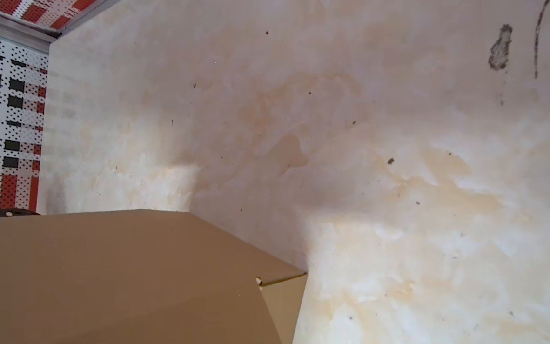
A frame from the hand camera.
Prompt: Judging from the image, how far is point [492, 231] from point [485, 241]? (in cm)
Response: 0.6 cm

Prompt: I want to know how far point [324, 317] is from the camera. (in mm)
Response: 205 mm

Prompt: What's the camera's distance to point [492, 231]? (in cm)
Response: 15.0 cm

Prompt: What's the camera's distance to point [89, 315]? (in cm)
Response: 12.9 cm

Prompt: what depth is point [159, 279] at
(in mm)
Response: 168 mm

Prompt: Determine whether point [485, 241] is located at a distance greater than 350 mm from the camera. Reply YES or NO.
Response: NO

